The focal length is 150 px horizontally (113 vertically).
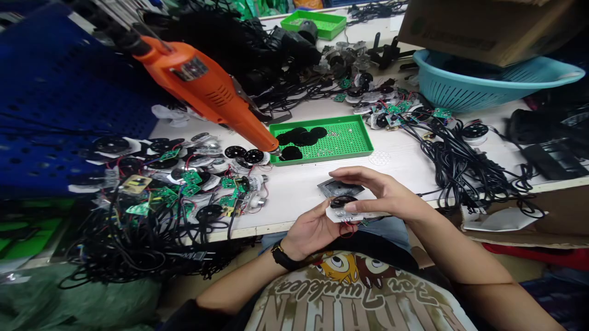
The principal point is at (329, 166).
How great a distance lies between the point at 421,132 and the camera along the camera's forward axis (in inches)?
15.45

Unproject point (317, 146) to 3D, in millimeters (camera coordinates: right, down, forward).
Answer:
(-30, -69, 384)

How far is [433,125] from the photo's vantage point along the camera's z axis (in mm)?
391

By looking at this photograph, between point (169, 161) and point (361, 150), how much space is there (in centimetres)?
40.7

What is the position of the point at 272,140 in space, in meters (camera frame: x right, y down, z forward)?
(-0.085, -0.054, 0.224)

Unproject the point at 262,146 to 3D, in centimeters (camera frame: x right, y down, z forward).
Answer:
(-9.7, -4.0, 21.5)

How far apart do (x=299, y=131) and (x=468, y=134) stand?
425 millimetres

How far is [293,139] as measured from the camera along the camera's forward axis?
0.392 meters

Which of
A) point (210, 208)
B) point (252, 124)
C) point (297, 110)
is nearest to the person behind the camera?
point (252, 124)

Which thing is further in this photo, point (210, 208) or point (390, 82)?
point (390, 82)

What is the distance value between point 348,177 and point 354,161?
0.122 meters

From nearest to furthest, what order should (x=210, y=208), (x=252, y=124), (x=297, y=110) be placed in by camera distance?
1. (x=252, y=124)
2. (x=210, y=208)
3. (x=297, y=110)

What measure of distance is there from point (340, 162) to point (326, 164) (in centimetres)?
3.6

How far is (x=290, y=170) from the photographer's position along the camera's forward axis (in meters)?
0.370

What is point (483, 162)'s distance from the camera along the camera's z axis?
299 mm

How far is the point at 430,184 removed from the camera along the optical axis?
13.26 inches

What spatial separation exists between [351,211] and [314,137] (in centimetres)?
27.4

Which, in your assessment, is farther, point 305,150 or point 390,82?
point 390,82

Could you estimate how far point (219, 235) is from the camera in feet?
1.018

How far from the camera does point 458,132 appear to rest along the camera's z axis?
1.286ft

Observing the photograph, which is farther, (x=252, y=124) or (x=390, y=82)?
(x=390, y=82)

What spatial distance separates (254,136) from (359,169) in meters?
0.153

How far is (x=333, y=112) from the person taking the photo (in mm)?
448
